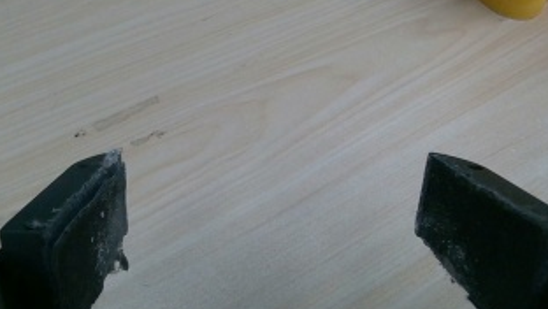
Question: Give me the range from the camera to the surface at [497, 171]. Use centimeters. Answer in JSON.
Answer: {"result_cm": 18.8}

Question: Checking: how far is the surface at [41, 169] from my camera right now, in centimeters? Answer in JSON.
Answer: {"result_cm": 19.3}

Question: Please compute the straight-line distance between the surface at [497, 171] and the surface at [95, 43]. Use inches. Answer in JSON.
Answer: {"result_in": 9.9}

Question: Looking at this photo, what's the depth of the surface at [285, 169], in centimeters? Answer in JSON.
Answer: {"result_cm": 19.1}

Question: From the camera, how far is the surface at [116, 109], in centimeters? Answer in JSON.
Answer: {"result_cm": 21.6}

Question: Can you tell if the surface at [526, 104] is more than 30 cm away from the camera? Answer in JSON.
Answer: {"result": false}

